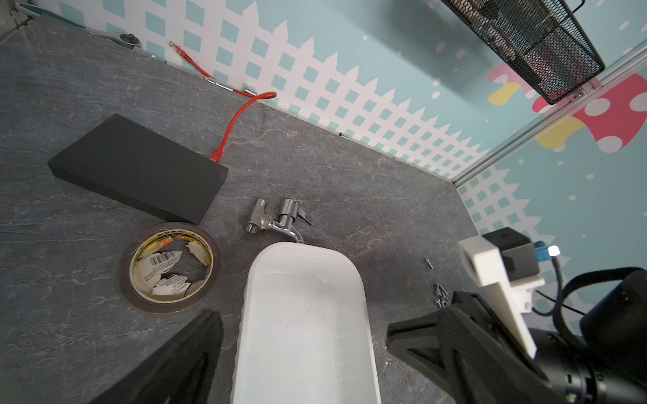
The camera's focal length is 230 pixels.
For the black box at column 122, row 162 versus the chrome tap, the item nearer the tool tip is the chrome tap.
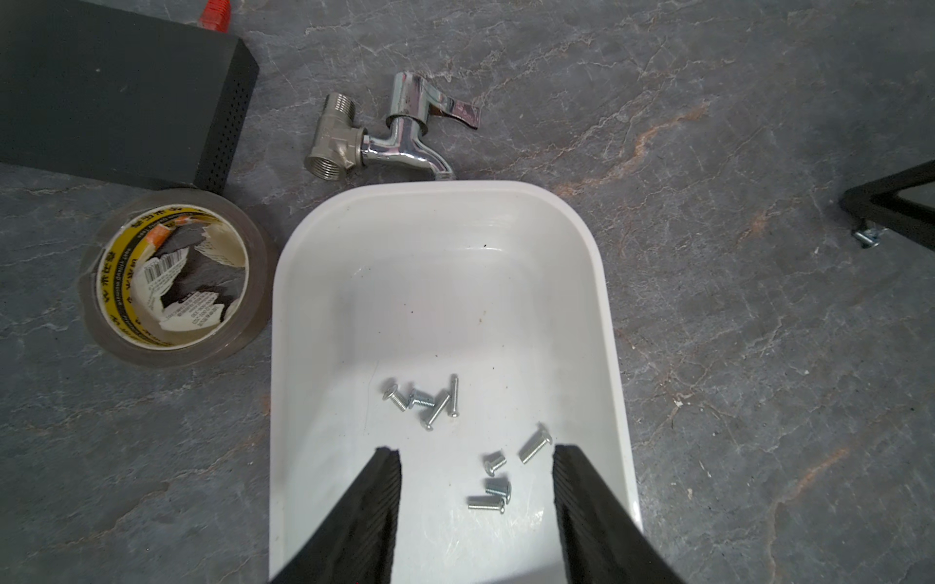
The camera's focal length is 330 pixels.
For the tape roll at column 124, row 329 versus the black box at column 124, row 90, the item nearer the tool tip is the tape roll.
